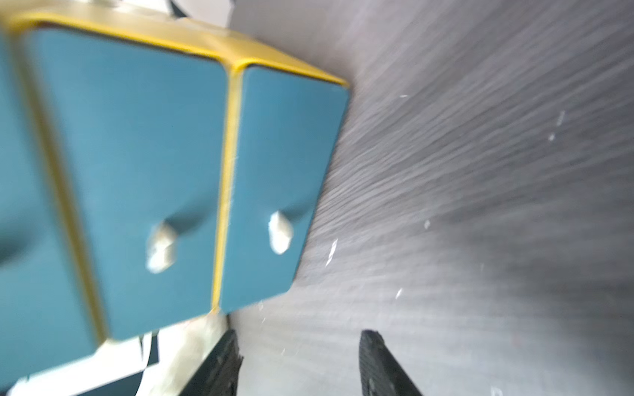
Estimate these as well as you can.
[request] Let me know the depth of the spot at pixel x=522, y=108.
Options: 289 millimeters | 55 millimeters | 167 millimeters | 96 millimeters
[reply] 96 millimeters
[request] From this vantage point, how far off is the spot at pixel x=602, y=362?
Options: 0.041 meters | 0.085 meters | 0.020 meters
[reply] 0.085 meters
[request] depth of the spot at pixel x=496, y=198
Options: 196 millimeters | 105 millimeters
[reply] 105 millimeters
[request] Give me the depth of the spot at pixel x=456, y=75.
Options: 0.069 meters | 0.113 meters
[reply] 0.113 meters
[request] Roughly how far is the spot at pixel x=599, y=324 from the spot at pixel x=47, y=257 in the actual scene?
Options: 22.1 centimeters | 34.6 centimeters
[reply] 22.1 centimeters
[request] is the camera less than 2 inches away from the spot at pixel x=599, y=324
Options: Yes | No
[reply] No
